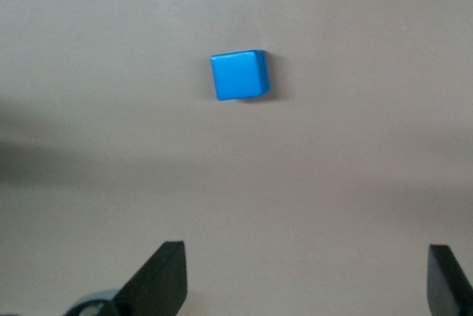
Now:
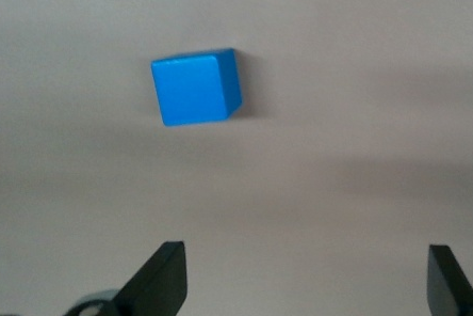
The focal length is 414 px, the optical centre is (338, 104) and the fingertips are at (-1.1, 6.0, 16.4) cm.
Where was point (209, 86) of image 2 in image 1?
[249, 73]
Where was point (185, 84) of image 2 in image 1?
[234, 71]
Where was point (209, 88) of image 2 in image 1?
[249, 74]
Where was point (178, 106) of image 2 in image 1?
[228, 85]
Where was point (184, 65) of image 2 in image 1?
[233, 58]
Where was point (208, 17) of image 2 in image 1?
[247, 29]
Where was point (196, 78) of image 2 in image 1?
[241, 67]
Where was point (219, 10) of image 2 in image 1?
[255, 24]
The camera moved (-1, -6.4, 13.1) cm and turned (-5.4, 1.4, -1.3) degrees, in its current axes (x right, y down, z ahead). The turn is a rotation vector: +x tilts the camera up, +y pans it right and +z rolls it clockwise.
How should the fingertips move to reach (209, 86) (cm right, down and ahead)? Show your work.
Same point in image 1: (249, 73)
Lens distortion: small
With the camera's turn undone = (249, 73) rotated by (5.4, -1.4, 1.3) degrees = (238, 31)
Disparity in y = 31 − 86 = -55 px
Pixels from centre = 31 − 104 = -73 px
Depth = (focal length × move down − pixels from centre × move ahead) ÷ disparity = (414 × (-6.4) − (-73) × 13.1) ÷ (-55) = (-2649.6 − (-956.3)) ÷ (-55) = -1693.3 ÷ (-55) = 30.8 cm
Right of the camera = (x − centre x) × depth ÷ focal length = (209 − 338) × 30.8 ÷ 414 = -9.6 cm
Down from the camera = (y − centre y) × depth ÷ focal length = (86 − 104) × 30.8 ÷ 414 = -1.3 cm
From the fingertips = (right, down, depth) − fingertips = (-9.6, -1.3, 30.8) − (-1.1, 6.0, 16.4) = (-8.5, -7.3, 14.4) cm
Between the fingers? no
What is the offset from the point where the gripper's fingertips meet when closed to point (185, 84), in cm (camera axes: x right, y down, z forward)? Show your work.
Same point in image 1: (234, 71)
Lens distortion: small
With the camera's turn undone = (234, 71) rotated by (5.4, -1.4, 1.3) degrees = (223, 28)
Disparity in y = 28 − 84 = -56 px
Pixels from centre = 28 − 104 = -76 px
Depth = (focal length × move down − pixels from centre × move ahead) ÷ disparity = (414 × (-6.4) − (-76) × 13.1) ÷ (-56) = (-2649.6 − (-995.6)) ÷ (-56) = -1654 ÷ (-56) = 29.5 cm
Right of the camera = (x − centre x) × depth ÷ focal length = (185 − 338) × 29.5 ÷ 414 = -10.9 cm
Down from the camera = (y − centre y) × depth ÷ focal length = (84 − 104) × 29.5 ÷ 414 = -1.4 cm
From the fingertips = (right, down, depth) − fingertips = (-10.9, -1.4, 29.5) − (-1.1, 6.0, 16.4) = (-9.8, -7.4, 13.1) cm
Between the fingers? no
